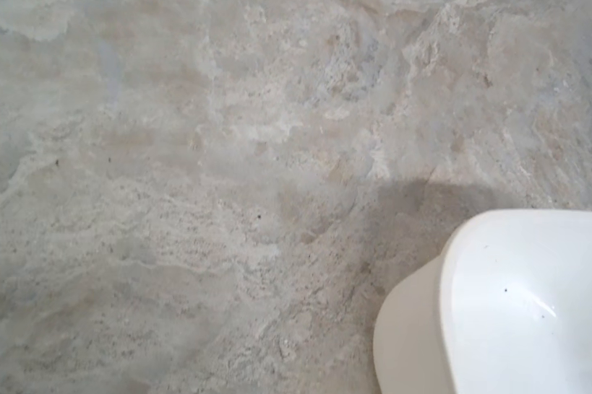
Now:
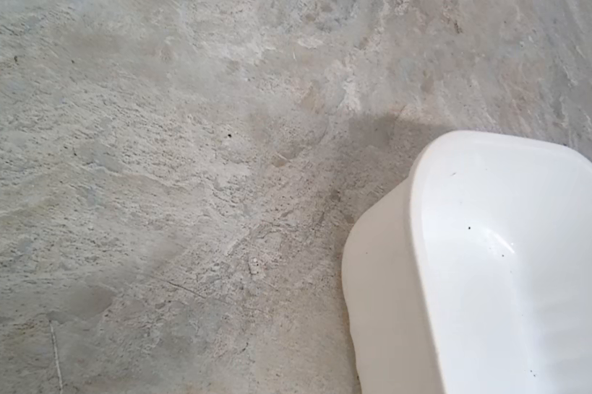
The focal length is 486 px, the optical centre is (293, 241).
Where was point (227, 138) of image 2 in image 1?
[256, 219]
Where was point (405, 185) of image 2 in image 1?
[435, 267]
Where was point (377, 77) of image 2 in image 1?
[405, 142]
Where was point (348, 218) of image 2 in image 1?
[379, 290]
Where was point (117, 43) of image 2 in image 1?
[150, 137]
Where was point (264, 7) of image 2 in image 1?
[291, 84]
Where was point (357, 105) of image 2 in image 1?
[386, 173]
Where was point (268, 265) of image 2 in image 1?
[299, 346]
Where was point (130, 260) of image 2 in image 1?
[164, 351]
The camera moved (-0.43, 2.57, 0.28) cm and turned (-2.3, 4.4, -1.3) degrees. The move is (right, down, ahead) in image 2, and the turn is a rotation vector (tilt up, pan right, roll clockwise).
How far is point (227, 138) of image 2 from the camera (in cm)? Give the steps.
Same point in image 1: (256, 219)
Lens distortion: small, but non-square pixels can throw off triangulation
Depth: about 22.7 cm
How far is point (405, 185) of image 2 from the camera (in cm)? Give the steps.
Same point in image 1: (435, 267)
Lens distortion: small
With the camera's turn undone = (435, 267) rotated by (2.3, -4.4, 1.3) degrees = (395, 250)
Parallax in y = 250 - 185 = 65 px
Pixels from centre = 250 - 241 = 9 px
Depth = (focal length * move down - pixels from centre * move ahead) / parallax = (486 * 2.57 - 9 * 0.28) / 65 = (1249.02 - 2.52) / 65 = 1246.5 / 65 = 19.2 cm
